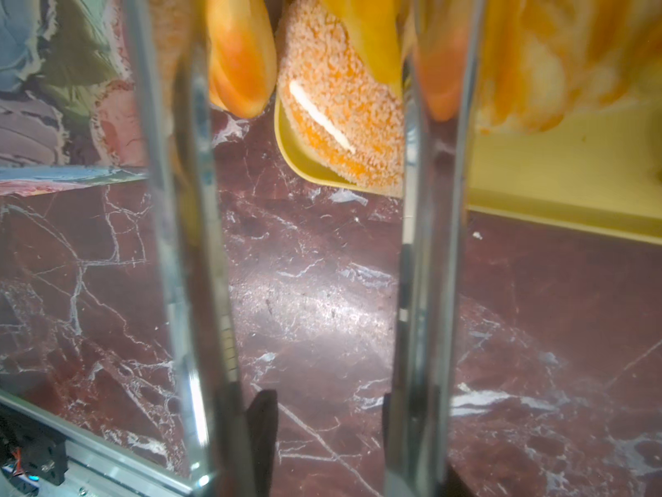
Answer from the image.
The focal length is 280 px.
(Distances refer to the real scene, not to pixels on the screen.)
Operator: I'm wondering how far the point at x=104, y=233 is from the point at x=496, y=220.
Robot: approx 31.7cm
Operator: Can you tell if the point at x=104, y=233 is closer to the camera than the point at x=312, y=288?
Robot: no
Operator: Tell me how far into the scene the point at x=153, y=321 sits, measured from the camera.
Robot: Around 26.1cm.
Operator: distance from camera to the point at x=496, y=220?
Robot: I'd estimate 16.8cm.
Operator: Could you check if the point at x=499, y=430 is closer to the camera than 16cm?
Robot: no
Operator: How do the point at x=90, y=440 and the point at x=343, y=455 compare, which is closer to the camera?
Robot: the point at x=343, y=455
